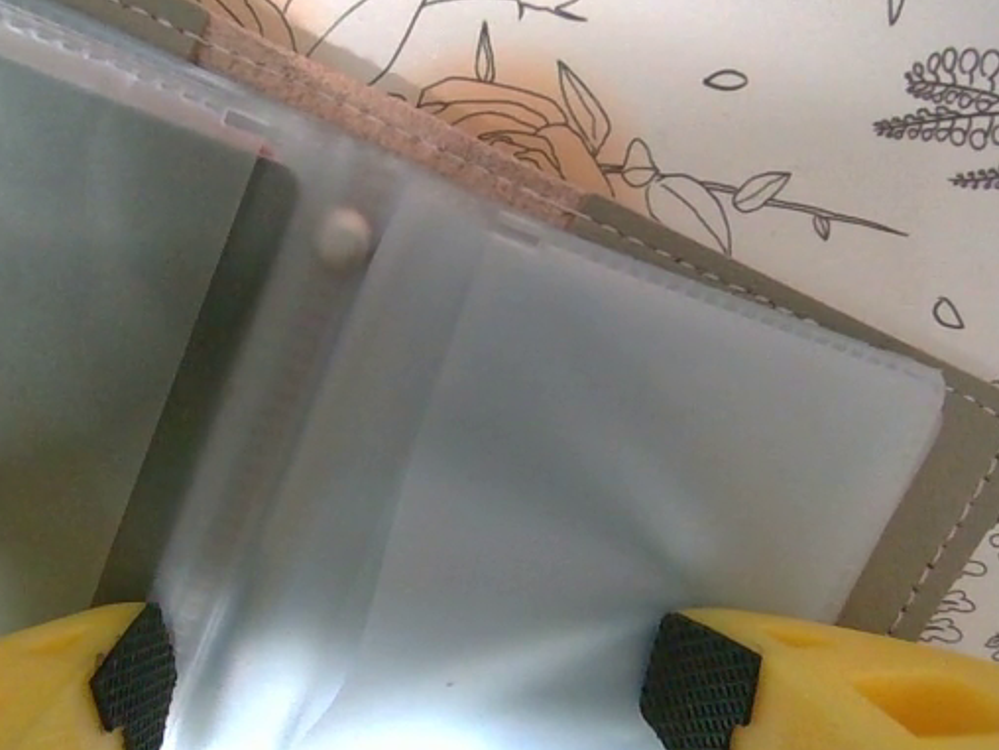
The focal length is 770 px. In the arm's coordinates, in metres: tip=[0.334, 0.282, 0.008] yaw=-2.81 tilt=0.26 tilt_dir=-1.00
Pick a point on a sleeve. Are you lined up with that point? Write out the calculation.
Sleeve: at (433, 737)
Going straight down, the gripper lands at: (428, 634)
Error right in the image ≈ 0.000 m
Error up in the image ≈ -0.014 m
Image right, in the arm's axes = (cos(yaw), sin(yaw)) = (cos(-2.81), sin(-2.81)) = (-0.946, -0.326)
Image up, in the arm's axes = (-sin(yaw), cos(yaw)) = (0.326, -0.946)
Move = error right × image right + error up × image up = 0.000 × (-0.946, -0.326) + (-0.014) × (0.326, -0.946) = (-0.005, 0.013) m
Target = tip + move = (0.334, 0.282) + (-0.005, 0.013) = (0.329, 0.295) m
Distance to move = √((-0.005)² + 0.013²) = 0.014 m
Lined up (within 0.02 m)? 0.014 < 0.02, so yes
